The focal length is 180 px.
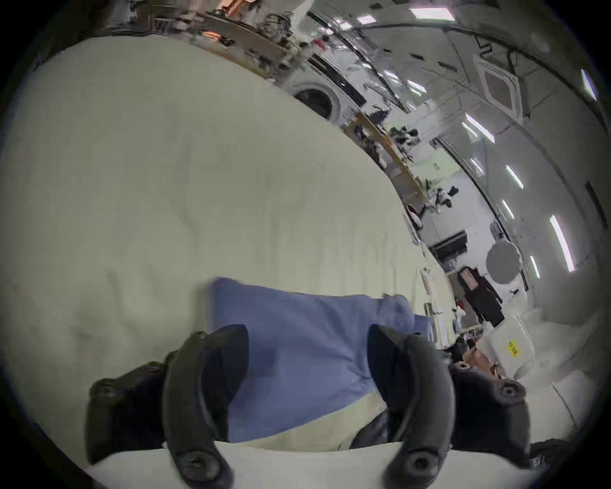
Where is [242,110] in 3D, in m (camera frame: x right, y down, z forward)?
(-0.148, -0.312, 0.329)

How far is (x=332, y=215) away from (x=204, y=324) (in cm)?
31.1

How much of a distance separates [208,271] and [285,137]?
38.4cm

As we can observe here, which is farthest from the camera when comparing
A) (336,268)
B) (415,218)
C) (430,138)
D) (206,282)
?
(430,138)

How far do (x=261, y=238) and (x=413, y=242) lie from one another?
2.949 ft

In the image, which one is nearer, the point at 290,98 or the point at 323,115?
the point at 290,98

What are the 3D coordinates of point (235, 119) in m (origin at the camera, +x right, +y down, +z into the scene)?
(-0.144, -0.255, 0.295)

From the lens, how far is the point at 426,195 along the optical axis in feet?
11.96

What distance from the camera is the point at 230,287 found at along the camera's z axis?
0.547 feet

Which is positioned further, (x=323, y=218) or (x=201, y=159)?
(x=323, y=218)

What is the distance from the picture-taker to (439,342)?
1.784 feet

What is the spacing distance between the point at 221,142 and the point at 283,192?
0.14 metres

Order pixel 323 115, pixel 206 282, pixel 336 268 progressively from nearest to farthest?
1. pixel 206 282
2. pixel 336 268
3. pixel 323 115

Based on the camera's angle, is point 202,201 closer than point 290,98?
Yes

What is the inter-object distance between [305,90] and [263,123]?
1094 millimetres

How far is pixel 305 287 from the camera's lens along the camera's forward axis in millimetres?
242

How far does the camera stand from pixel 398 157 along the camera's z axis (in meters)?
1.66

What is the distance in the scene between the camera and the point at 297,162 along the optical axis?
377 millimetres

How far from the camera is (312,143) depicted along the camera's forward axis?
1.621 feet

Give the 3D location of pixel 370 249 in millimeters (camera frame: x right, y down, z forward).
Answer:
(162, 11, 433)

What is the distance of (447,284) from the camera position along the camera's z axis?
7.631ft

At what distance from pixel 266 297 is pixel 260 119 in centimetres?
40.3

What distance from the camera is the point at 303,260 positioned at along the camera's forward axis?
0.863 ft
